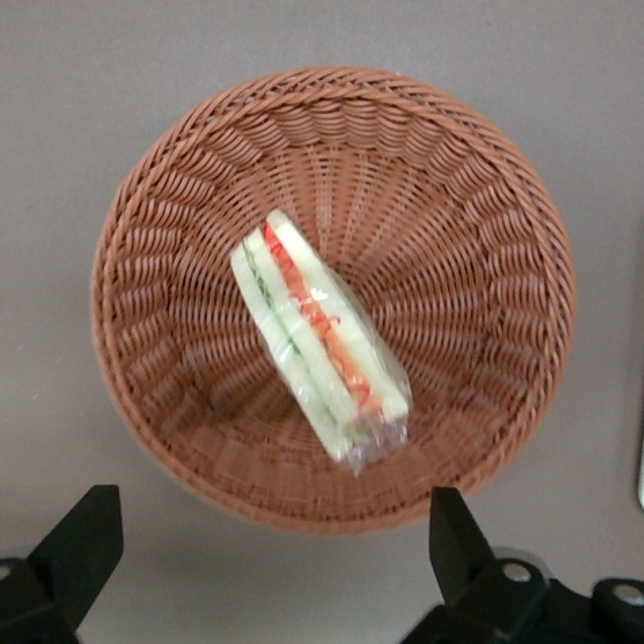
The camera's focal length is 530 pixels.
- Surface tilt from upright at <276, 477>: 32 deg
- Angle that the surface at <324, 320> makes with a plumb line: 50 deg
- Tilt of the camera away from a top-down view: 15 deg
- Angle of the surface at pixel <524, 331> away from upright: 27 deg
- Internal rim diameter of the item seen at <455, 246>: 10.7 inches
